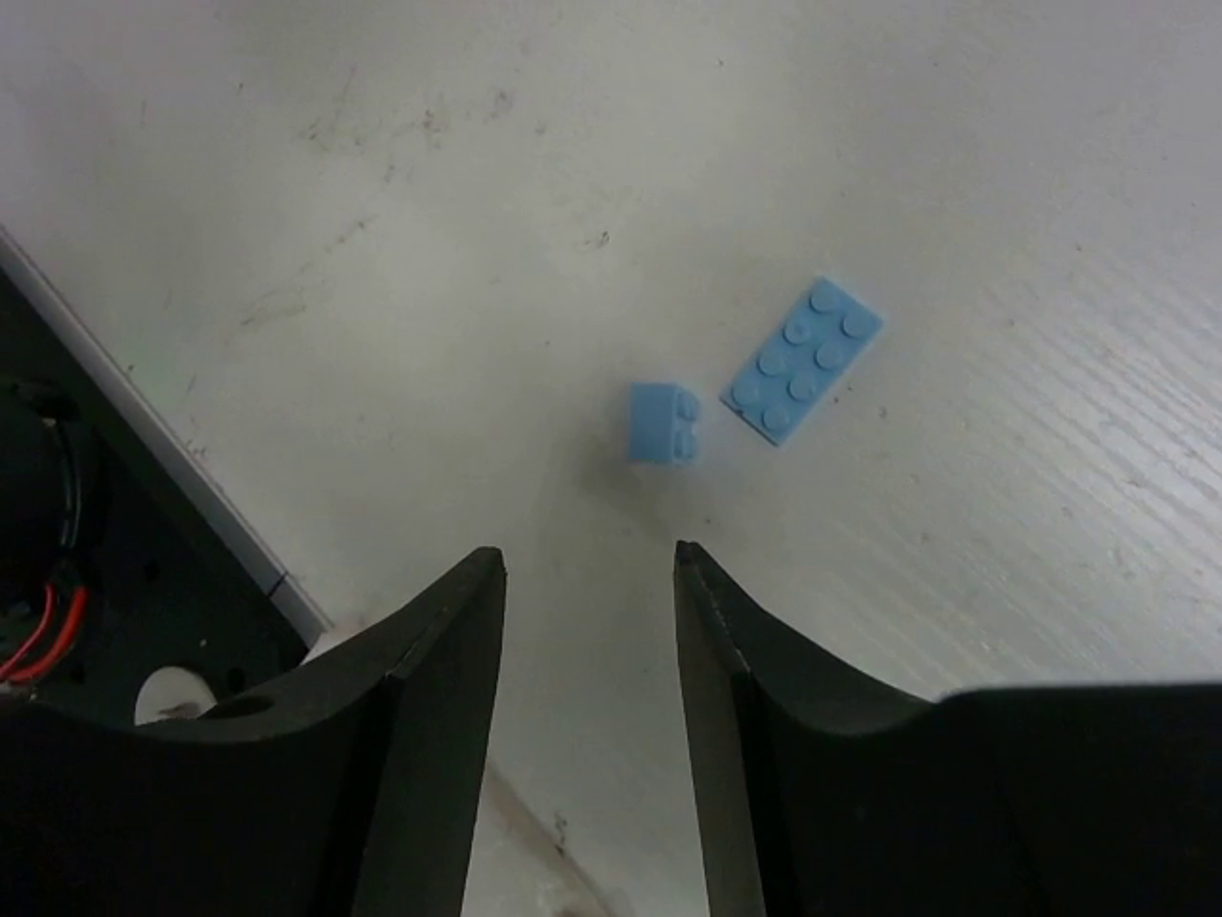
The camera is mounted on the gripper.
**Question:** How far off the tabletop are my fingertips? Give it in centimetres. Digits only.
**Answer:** 1.7

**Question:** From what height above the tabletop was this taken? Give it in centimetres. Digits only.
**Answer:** 15.7

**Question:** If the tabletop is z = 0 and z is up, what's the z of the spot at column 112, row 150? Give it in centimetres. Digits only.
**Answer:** 0.0

